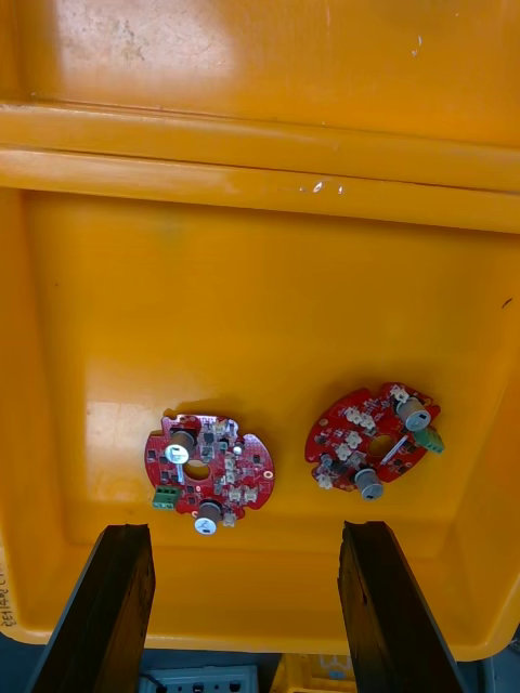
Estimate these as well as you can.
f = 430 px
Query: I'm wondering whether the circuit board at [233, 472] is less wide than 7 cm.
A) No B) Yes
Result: A
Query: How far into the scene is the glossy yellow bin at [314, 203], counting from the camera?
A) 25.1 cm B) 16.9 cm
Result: B
